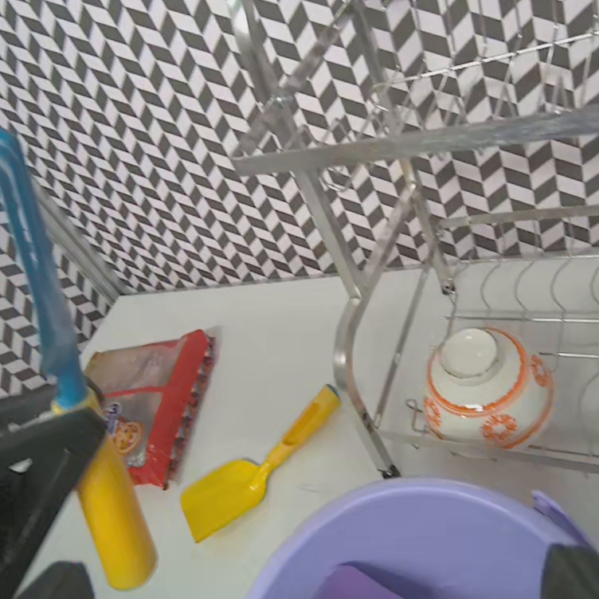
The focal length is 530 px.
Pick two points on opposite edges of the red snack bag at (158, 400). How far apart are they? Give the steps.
True span ≈ 18.0 cm
Edge pixels: (146, 344), (175, 474)
Apparent span = sqrt((175 - 146)^2 + (474 - 344)^2) = 133 px
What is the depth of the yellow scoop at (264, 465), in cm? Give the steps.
True span ≈ 18.0 cm
Edge pixels: (187, 522), (331, 416)
Apparent span = sqrt((331 - 187)^2 + (522 - 416)^2) = 179 px
Depth = focal length * true span / apparent span = 530 * 18.0 / 179 = 53.3 cm
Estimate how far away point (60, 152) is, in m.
0.77
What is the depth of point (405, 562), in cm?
33.8
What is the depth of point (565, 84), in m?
0.49
